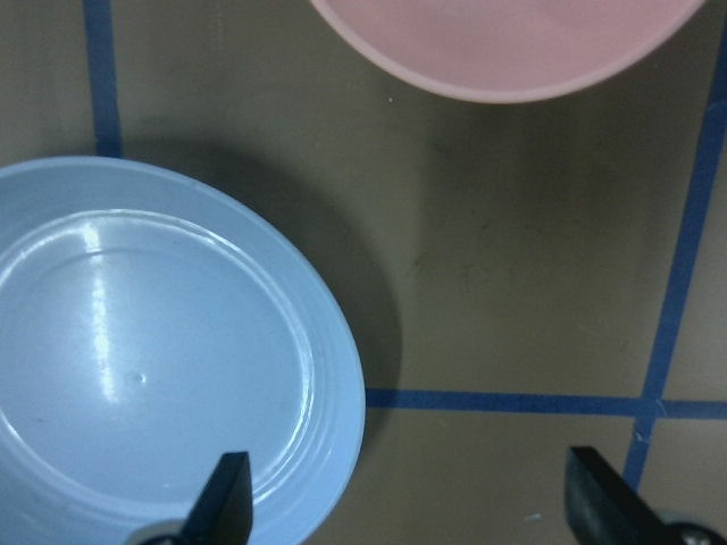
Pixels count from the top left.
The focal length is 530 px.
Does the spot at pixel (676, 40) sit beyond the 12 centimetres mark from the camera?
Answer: yep
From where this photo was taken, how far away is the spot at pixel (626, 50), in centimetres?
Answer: 15.1 centimetres
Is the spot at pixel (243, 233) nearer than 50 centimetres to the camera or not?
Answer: yep
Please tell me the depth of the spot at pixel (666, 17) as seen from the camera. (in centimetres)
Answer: 14.9 centimetres
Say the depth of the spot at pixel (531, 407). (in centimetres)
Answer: 24.4 centimetres
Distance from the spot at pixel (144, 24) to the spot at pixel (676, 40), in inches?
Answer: 7.8 inches
